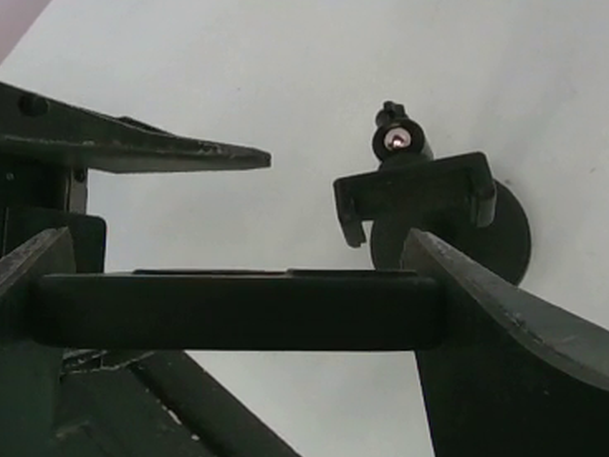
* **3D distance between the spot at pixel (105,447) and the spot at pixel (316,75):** 36.3 centimetres
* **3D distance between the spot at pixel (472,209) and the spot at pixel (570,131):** 21.4 centimetres
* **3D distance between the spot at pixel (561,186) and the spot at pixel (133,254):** 35.9 centimetres
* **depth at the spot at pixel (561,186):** 47.6 centimetres
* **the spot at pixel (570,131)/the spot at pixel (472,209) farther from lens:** the spot at pixel (570,131)
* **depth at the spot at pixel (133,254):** 58.4 centimetres
